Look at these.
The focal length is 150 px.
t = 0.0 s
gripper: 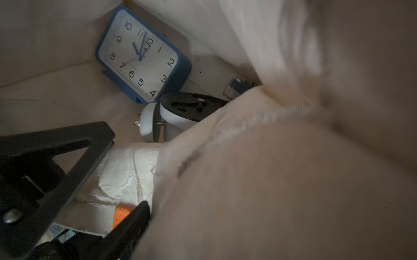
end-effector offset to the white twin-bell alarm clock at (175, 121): 0.035 m to the left, then 0.028 m up, then 0.071 m forward.
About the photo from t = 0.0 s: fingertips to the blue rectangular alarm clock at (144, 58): 0.112 m to the left, then 0.076 m up, then 0.204 m forward.
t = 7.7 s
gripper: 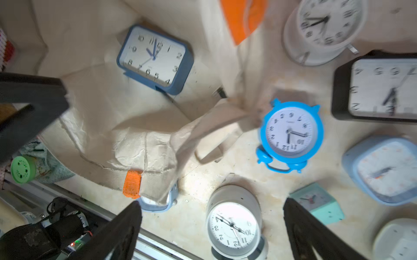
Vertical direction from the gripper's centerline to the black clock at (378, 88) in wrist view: Up.
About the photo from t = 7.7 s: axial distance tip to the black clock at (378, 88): 0.181 m.
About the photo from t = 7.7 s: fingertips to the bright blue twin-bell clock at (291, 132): 0.231 m.
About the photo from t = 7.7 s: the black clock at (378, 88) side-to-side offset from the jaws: 0.276 m to the right.
